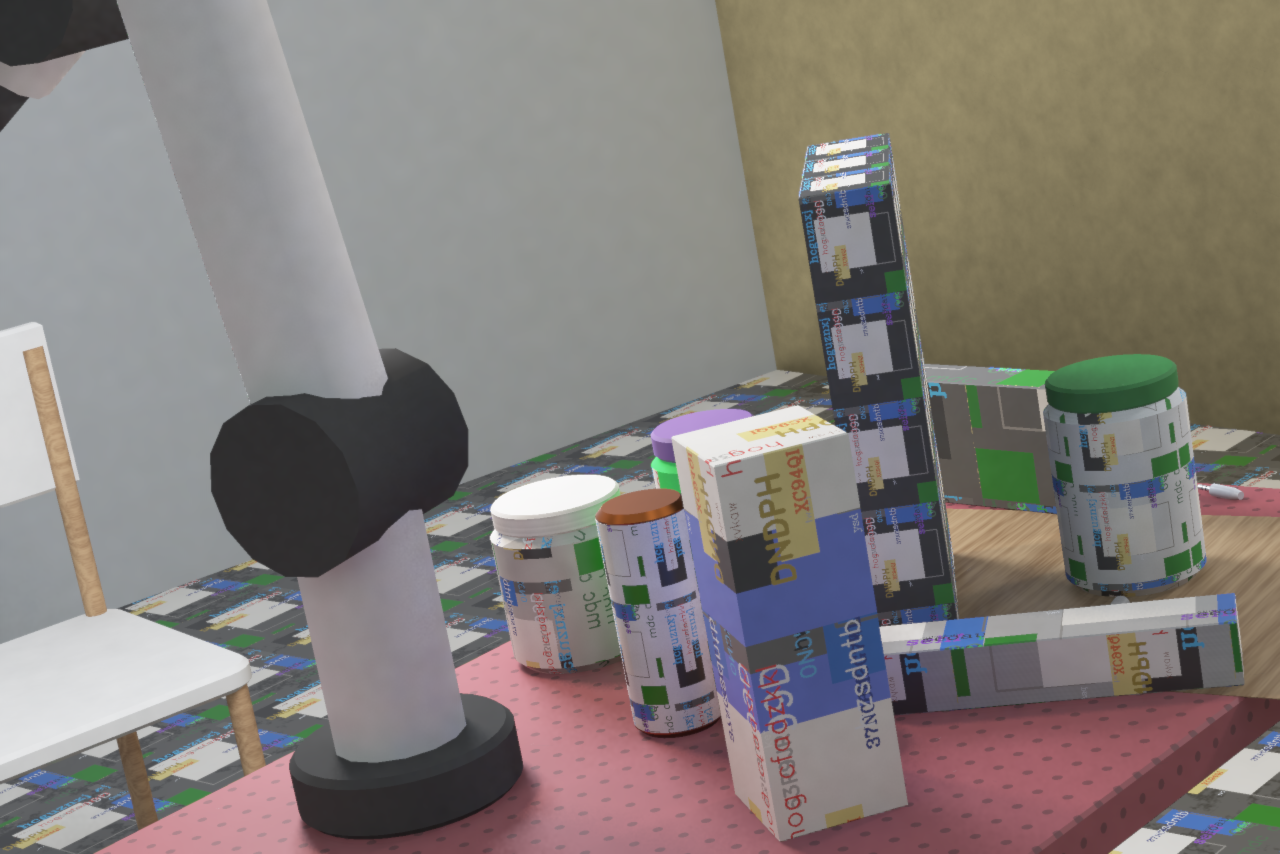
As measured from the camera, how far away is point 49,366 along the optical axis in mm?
3196

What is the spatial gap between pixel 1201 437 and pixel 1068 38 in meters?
0.805

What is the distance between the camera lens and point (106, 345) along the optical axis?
190.56 inches

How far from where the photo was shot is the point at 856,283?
4.618 feet

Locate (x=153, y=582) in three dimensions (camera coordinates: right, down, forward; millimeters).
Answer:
(-963, 308, 4950)

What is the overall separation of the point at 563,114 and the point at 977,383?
3.799 meters

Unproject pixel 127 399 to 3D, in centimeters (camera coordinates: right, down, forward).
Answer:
(-100.0, -5.4, 487.8)

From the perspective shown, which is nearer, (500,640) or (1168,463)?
(1168,463)

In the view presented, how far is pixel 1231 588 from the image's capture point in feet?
4.871

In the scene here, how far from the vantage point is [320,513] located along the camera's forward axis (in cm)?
130.3

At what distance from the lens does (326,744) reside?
1.400 meters

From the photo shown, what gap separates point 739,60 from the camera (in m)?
5.621

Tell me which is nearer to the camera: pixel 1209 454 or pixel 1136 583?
pixel 1136 583

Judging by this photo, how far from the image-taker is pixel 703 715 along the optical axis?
1.409 meters

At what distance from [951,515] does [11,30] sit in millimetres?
706

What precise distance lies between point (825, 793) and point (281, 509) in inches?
12.62
